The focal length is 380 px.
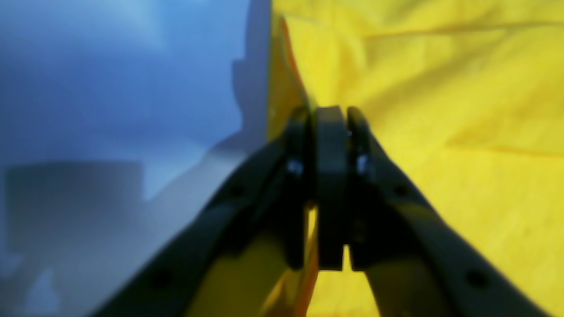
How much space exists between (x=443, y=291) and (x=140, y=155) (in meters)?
0.13

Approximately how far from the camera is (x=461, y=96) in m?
0.15

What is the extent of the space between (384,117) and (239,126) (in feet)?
0.19

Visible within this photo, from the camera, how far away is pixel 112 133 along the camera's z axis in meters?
0.15

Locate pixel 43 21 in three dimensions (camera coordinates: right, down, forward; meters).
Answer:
(-0.086, -0.050, 0.148)

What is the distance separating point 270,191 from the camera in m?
0.09

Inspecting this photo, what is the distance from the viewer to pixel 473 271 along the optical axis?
0.203ft

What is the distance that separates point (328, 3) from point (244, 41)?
3.7 cm

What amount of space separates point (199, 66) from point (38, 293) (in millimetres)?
116

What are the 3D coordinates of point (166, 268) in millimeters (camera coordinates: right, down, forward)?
(-19, 19, 68)

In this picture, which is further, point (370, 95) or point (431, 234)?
point (370, 95)

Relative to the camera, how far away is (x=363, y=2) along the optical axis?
151mm

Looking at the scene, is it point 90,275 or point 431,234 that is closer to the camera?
point 431,234

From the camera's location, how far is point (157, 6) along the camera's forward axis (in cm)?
14.6

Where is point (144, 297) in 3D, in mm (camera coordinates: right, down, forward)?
(-21, 22, 62)

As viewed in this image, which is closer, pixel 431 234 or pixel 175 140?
pixel 431 234

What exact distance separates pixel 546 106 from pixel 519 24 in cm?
3.8

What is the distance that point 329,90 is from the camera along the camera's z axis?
0.15m

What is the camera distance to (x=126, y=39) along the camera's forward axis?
148mm

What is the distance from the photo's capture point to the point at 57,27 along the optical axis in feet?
0.48

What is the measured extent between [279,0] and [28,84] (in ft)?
0.33
